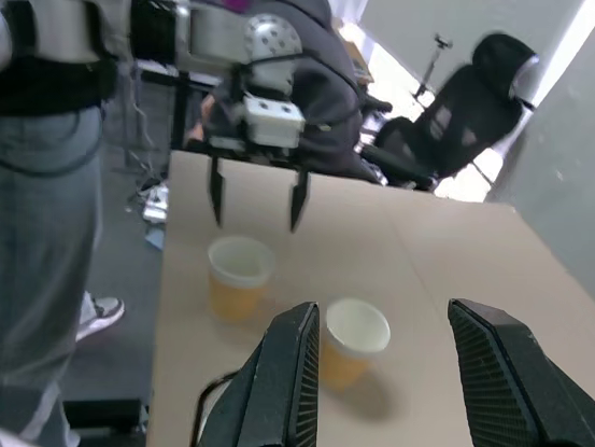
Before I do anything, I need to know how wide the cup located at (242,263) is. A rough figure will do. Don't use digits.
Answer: six centimetres
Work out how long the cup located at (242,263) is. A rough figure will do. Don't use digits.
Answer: ten centimetres
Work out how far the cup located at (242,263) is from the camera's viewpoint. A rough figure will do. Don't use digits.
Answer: forty-nine centimetres
